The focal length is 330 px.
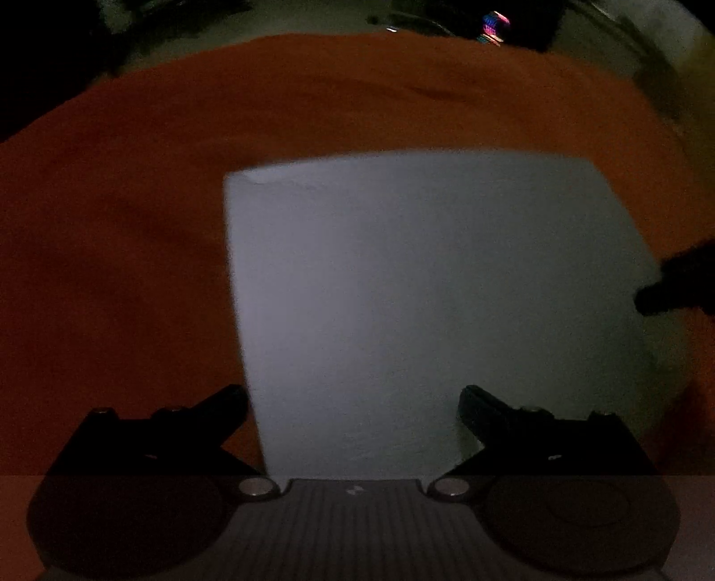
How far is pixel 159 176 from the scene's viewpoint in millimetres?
234

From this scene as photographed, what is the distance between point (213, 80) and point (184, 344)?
0.325 meters

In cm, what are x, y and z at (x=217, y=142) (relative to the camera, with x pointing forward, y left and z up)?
(25.3, 13.0, 15.4)

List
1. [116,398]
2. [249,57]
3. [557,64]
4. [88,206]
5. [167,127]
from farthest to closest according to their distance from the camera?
[557,64]
[249,57]
[167,127]
[88,206]
[116,398]

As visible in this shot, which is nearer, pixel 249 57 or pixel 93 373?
pixel 93 373

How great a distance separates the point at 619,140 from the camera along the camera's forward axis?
0.350m

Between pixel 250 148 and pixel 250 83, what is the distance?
0.127m

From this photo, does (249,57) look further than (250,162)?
Yes

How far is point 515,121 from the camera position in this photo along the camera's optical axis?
0.315 meters

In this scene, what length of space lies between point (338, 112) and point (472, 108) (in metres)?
0.158

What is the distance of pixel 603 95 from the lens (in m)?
0.412

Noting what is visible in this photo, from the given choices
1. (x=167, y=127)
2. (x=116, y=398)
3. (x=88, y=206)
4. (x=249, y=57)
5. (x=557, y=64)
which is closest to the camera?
(x=116, y=398)

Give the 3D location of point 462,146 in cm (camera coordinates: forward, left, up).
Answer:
(27.9, -9.8, 15.8)

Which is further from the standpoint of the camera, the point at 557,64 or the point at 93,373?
the point at 557,64

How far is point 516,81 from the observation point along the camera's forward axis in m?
0.362

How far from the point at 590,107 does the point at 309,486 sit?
0.635m

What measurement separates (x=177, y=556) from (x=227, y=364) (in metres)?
0.155

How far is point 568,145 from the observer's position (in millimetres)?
313

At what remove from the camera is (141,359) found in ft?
0.582

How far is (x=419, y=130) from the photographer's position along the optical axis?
28.2 centimetres

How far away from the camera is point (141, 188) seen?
0.228 m

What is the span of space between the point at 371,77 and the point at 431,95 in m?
0.074

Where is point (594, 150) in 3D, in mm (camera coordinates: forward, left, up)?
(320, -312, 215)
